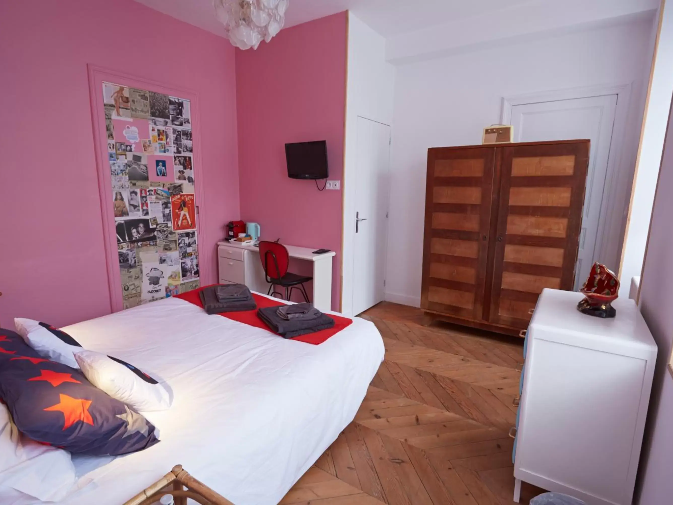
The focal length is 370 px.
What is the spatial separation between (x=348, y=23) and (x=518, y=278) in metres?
2.70

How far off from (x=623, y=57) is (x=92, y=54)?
14.0ft

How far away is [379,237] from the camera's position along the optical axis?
432cm

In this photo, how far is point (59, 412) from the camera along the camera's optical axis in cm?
101

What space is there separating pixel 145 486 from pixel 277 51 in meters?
3.83

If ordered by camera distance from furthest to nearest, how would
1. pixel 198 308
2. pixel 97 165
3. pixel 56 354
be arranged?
pixel 97 165 → pixel 198 308 → pixel 56 354

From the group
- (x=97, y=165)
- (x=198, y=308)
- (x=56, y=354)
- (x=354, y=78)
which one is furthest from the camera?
(x=354, y=78)

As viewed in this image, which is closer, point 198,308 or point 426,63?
point 198,308

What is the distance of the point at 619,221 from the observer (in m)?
3.22

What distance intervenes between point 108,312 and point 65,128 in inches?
59.8

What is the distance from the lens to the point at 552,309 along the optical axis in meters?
1.78

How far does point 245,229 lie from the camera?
4164 mm

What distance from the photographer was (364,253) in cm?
404

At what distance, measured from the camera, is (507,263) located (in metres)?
3.20

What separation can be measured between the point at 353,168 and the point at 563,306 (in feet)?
7.64

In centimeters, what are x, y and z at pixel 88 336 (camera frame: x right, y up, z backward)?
(-131, -44, -191)

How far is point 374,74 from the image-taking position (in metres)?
3.78

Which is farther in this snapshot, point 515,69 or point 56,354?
point 515,69

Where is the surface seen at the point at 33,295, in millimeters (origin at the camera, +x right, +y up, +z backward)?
(-2244, -317, -2682)

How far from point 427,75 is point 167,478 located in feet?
13.4

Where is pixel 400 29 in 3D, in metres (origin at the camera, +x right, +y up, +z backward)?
(0.63, 2.20, -3.66)

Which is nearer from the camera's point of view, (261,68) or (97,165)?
(97,165)

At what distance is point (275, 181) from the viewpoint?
13.1 ft
